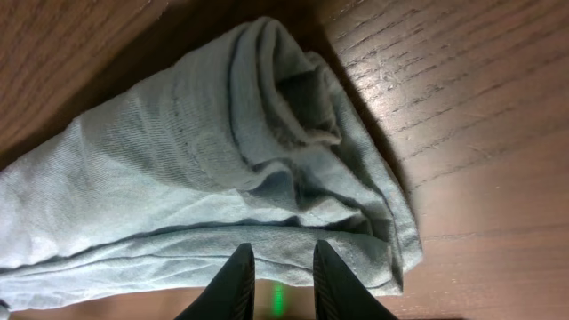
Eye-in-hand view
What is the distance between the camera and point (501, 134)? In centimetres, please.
9.2 cm
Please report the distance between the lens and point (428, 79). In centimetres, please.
8.0 cm
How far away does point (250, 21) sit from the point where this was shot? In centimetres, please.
7.3 cm
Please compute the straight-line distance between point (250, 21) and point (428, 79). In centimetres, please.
5.1 cm
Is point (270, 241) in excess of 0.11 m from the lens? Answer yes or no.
yes
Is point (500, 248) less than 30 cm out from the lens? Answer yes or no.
yes
